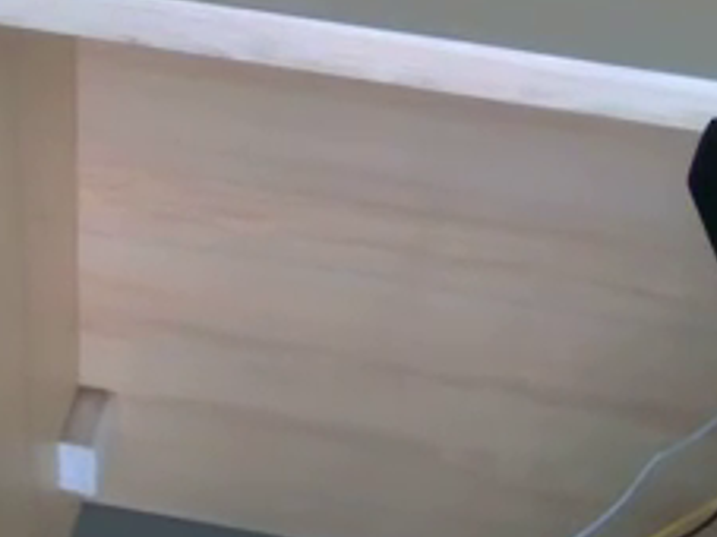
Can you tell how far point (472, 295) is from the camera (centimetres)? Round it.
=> 98 cm.
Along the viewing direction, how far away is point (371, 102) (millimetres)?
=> 849 mm.
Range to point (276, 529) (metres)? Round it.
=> 1.23 m.
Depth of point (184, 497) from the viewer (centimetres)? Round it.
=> 121 cm.
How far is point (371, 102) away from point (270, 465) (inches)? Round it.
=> 19 in.
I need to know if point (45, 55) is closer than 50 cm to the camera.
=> No.
